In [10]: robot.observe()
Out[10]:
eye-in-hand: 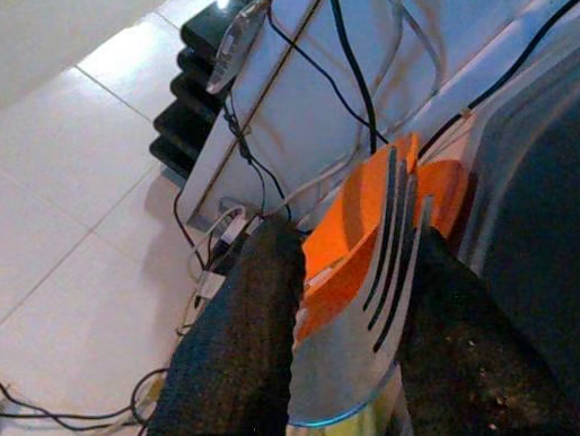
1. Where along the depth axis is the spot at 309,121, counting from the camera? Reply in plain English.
Approximately 57.1 cm.
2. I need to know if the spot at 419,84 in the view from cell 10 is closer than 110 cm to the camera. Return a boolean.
True
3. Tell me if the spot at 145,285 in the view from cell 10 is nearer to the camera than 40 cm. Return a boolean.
False
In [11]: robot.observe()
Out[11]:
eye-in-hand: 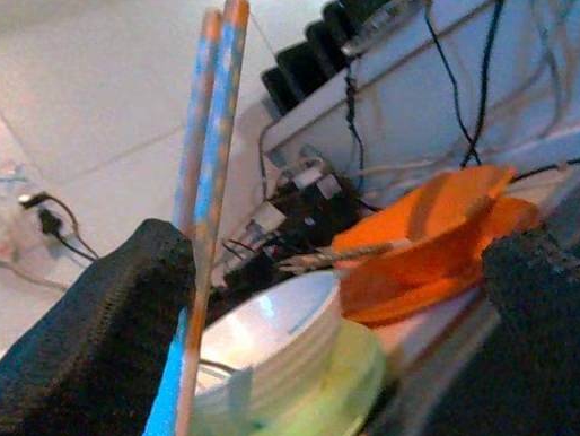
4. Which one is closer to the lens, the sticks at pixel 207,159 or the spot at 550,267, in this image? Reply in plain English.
That's the spot at 550,267.
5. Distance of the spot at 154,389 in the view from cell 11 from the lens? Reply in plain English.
The depth is 8.0 cm.
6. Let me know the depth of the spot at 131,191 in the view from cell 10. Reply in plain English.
About 92.4 cm.
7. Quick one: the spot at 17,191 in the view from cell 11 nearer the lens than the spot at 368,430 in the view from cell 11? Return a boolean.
False
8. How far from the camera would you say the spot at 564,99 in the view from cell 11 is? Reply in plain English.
44.9 cm, roughly.
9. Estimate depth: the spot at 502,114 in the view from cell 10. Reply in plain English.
I'd estimate 37.9 cm.
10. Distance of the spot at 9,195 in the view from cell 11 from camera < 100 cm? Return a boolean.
True
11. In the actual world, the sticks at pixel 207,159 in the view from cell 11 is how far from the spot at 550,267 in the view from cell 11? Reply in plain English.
The distance is about 8.6 cm.
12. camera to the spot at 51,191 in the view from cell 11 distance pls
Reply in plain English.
Roughly 81.6 cm from the viewpoint.
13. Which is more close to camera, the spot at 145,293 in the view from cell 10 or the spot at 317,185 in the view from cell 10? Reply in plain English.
The spot at 317,185 in the view from cell 10 is closer to the camera.
